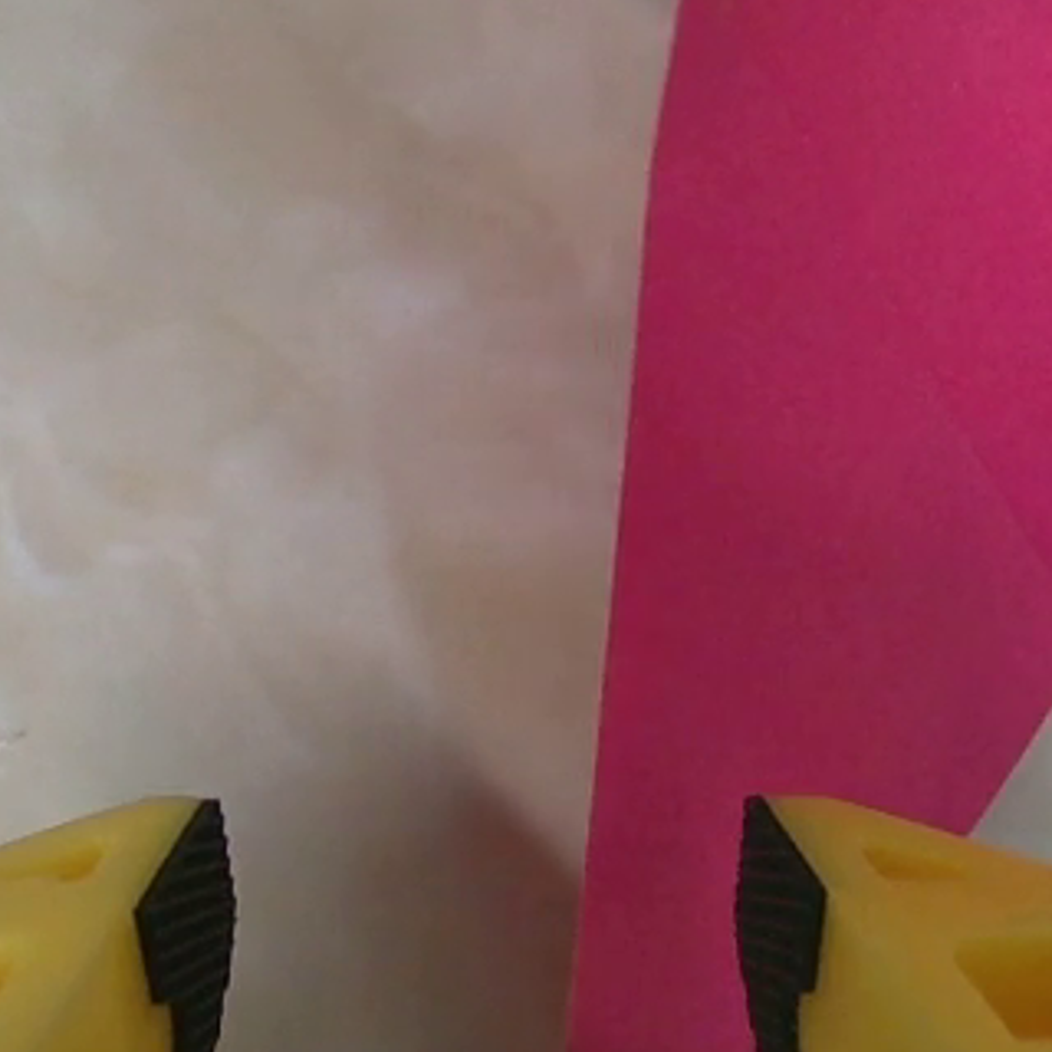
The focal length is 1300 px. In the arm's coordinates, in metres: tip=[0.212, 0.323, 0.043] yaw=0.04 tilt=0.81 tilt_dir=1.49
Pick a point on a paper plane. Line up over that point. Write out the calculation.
Paper plane: pixel (974, 294)
Going straight down, the gripper lands at: (440, 855)
Gap right in the picture ≈ 0.046 m
Gap up in the picture ≈ 0.049 m
Picture right, in the arm's axes = (cos(yaw), sin(yaw)) = (cos(0.04), sin(0.04)) = (0.999, 0.040)
Picture up, in the arm's axes = (-sin(yaw), cos(yaw)) = (-0.040, 0.999)
Move = gap right × picture right + gap up × picture up = 0.046 × (0.999, 0.040) + 0.049 × (-0.040, 0.999) = (0.044, 0.051) m
New position = tip + move = (0.212, 0.323) + (0.044, 0.051) = (0.256, 0.374) m
Length of the move = √(0.044² + 0.051²) = 0.067 m
Lined up before the move (within 0.02 m)? 0.067 ≥ 0.02, so no
